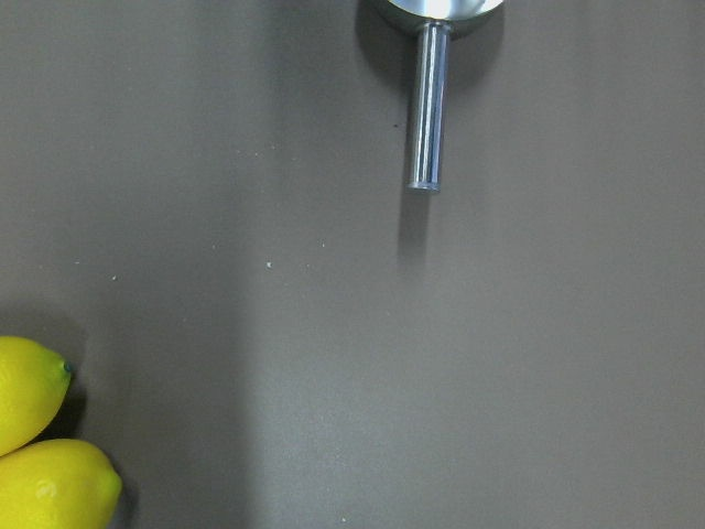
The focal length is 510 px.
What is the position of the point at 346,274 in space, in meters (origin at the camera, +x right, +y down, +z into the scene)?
(-0.005, 0.008, 0.331)

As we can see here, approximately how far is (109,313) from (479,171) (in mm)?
255

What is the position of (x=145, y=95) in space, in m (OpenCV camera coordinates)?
(-0.131, -0.105, 0.320)

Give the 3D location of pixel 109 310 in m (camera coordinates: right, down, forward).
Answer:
(-0.155, 0.030, 0.324)

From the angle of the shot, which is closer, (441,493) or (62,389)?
(62,389)

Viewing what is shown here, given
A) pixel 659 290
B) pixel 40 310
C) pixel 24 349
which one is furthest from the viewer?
pixel 659 290

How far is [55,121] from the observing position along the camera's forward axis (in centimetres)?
31.8

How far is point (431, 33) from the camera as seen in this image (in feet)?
0.942

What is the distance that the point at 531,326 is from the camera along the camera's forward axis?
339mm

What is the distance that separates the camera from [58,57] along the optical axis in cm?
31.7

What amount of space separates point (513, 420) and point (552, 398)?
3.0cm

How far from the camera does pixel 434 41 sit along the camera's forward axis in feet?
0.941

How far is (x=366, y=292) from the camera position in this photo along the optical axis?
0.332m

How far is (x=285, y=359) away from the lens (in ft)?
1.085

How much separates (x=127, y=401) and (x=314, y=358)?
0.123 metres

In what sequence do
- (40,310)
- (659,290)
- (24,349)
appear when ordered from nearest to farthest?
(24,349) → (40,310) → (659,290)

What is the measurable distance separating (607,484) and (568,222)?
0.593ft

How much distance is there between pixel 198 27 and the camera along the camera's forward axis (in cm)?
32.0

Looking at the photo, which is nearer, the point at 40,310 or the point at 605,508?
the point at 40,310

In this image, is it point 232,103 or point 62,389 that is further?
point 232,103

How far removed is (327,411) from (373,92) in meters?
0.209

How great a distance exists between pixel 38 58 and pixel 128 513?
0.965 ft

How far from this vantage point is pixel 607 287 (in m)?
0.340
